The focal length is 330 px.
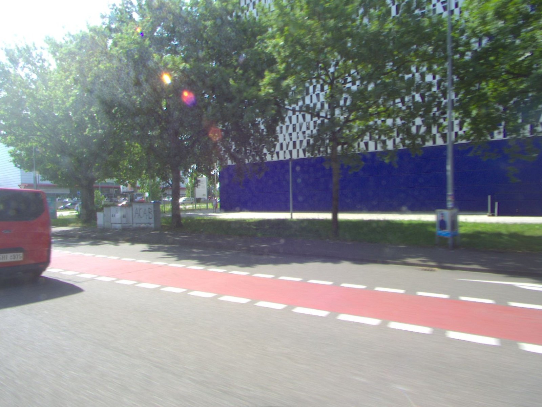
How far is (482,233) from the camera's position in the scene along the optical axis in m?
14.4

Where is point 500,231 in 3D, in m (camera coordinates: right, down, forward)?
(9.86, 1.14, 14.27)

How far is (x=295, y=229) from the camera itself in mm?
17607

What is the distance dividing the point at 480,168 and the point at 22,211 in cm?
2570

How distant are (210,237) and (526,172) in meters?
20.8

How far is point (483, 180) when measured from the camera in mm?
23078

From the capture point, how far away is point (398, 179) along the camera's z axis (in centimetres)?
2615

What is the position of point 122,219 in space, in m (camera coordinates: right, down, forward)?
(-9.58, 1.01, 21.40)

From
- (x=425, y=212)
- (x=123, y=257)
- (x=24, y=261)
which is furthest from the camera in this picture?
(x=425, y=212)

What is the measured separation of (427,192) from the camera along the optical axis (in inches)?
985

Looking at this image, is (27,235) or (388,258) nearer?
(27,235)

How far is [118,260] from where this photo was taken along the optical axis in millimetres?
9816

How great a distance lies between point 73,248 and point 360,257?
10.7 m

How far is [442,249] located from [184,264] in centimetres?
842

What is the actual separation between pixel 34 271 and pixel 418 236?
42.9ft

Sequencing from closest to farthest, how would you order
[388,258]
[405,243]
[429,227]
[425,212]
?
[388,258] < [405,243] < [429,227] < [425,212]

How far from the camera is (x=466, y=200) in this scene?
77.6 ft

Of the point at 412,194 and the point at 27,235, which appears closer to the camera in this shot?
the point at 27,235

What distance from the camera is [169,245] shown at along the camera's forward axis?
1378cm

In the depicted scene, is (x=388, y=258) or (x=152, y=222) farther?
(x=152, y=222)

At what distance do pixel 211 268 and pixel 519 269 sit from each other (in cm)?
762

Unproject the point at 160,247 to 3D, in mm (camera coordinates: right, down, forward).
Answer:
(-4438, 1676, 13301)

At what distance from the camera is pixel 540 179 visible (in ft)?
70.3
